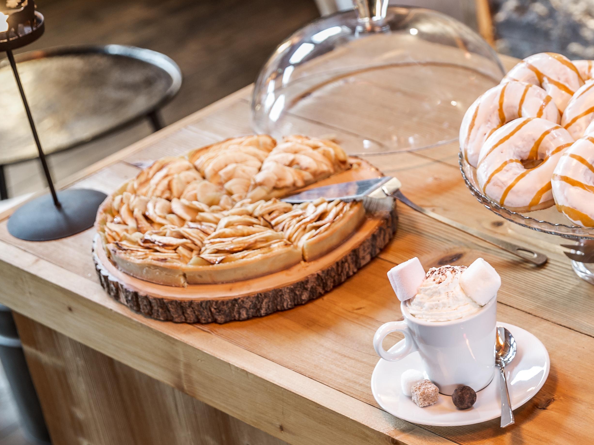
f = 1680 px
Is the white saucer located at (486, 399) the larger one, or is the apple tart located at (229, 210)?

I think the apple tart.

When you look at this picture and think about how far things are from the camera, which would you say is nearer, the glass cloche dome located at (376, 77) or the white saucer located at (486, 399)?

I'd say the white saucer.

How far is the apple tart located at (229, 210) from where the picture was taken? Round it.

The camera is 1.6 m from the apple tart located at (229, 210).

